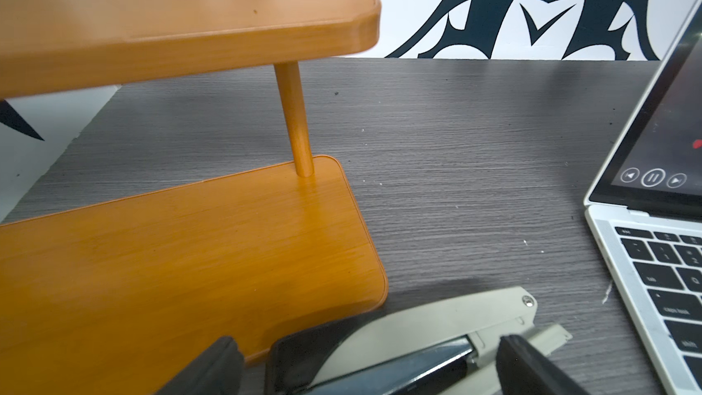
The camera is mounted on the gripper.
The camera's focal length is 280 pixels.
Input: How far should the hand move laterally to line up with the laptop in cm?
Output: It's 23.9 cm to the right.
Input: if the hand moves 7 cm straight ahead, does it still fall short of the laptop
Output: Yes.
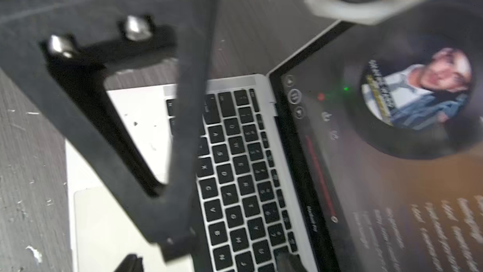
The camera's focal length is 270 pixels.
Input: How far should the hand move laterally to line up with the laptop in cm?
Output: It's 13.9 cm to the right.
Input: if the hand moves 5 cm straight ahead, does it still fall short of the laptop
Output: Yes.
